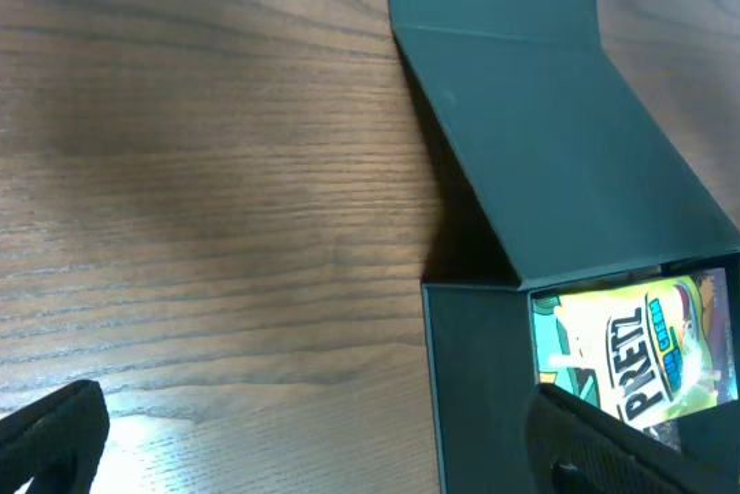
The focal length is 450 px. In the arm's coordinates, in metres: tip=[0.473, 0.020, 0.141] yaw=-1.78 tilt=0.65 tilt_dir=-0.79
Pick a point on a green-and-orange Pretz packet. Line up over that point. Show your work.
Green-and-orange Pretz packet: pixel (632, 342)
Where the gripper would land: (200, 330)
Error right in the picture ≈ 0.207 m
Error up in the picture ≈ -0.004 m
Picture right, in the arm's axes = (cos(yaw), sin(yaw)) = (cos(-1.78), sin(-1.78)) = (-0.208, -0.978)
Picture up, in the arm's axes = (-sin(yaw), cos(yaw)) = (0.978, -0.208)
Move = error right * picture right + error up * picture up = 0.207 * (-0.208, -0.978) + (-0.004) * (0.978, -0.208) = (-0.047, -0.202) m
New position = tip + move = (0.473, 0.020) + (-0.047, -0.202) = (0.426, -0.182) m
Distance to move = sqrt((-0.047)^2 + (-0.202)^2) = 0.207 m
Lined up already (within 0.02 m)? 0.207 >= 0.02, so no
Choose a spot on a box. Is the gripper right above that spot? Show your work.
Box: pixel (599, 206)
Where the gripper would land: (200, 330)
Error right in the picture ≈ 0.209 m
Error up in the picture ≈ 0.070 m
Picture right, in the arm's axes = (cos(yaw), sin(yaw)) = (cos(-1.78), sin(-1.78)) = (-0.208, -0.978)
Picture up, in the arm's axes = (-sin(yaw), cos(yaw)) = (0.978, -0.208)
Move = error right * picture right + error up * picture up = 0.209 * (-0.208, -0.978) + 0.070 * (0.978, -0.208) = (0.025, -0.219) m
New position = tip + move = (0.473, 0.020) + (0.025, -0.219) = (0.498, -0.199) m
Distance to move = sqrt(0.025^2 + (-0.219)^2) = 0.220 m
Lined up (within 0.02 m)? 0.220 >= 0.02, so no
